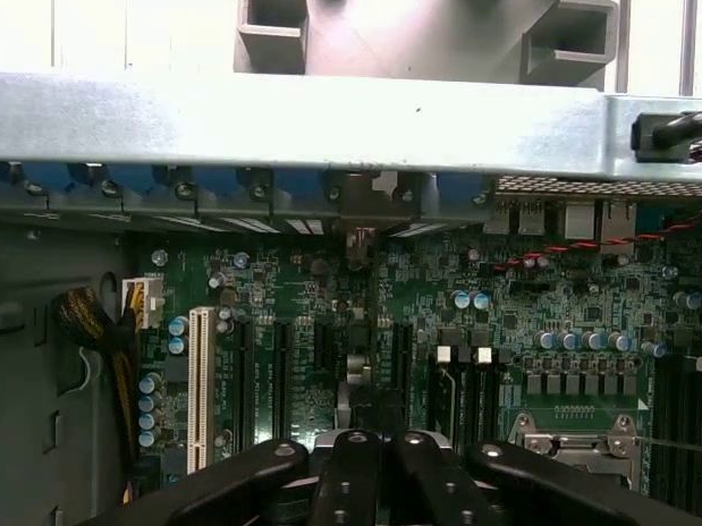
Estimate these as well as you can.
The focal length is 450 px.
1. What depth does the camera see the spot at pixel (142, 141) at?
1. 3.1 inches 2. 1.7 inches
1
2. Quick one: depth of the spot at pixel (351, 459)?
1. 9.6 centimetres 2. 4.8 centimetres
1
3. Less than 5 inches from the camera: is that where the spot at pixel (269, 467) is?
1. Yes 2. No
1
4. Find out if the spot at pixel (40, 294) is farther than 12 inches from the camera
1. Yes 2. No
2
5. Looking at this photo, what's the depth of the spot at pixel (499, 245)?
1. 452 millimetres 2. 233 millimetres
2
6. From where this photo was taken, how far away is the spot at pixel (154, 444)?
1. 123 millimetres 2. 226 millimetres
2
